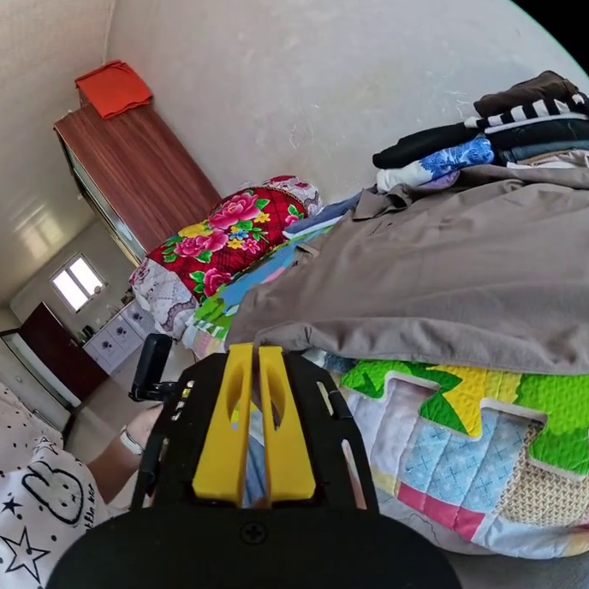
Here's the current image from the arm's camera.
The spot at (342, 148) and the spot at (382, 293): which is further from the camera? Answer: spot at (342, 148)
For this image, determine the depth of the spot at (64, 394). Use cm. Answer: 329.2
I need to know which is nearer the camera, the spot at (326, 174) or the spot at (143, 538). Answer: spot at (143, 538)
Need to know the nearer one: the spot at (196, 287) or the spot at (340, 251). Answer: spot at (340, 251)
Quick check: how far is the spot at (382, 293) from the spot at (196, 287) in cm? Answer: 89.9
